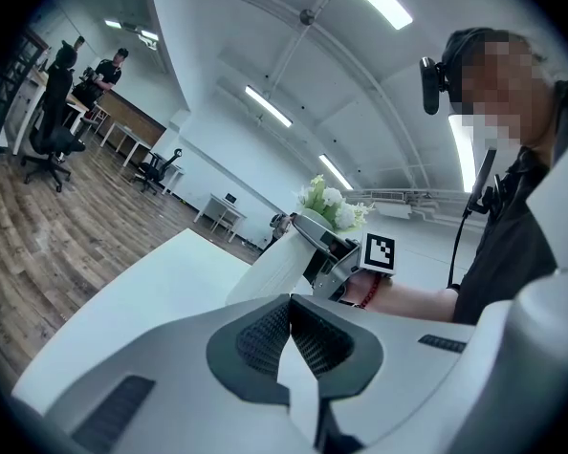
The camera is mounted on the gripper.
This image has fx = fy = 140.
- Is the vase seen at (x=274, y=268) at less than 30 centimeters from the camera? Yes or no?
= Yes.
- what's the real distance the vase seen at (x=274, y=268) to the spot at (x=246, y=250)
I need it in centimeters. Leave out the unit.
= 350.9
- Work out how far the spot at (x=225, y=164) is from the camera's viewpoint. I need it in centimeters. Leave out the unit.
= 367.5
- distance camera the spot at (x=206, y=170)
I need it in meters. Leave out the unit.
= 3.568
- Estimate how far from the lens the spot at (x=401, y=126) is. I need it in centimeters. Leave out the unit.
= 173.7
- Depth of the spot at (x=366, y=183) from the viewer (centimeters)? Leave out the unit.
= 378.3
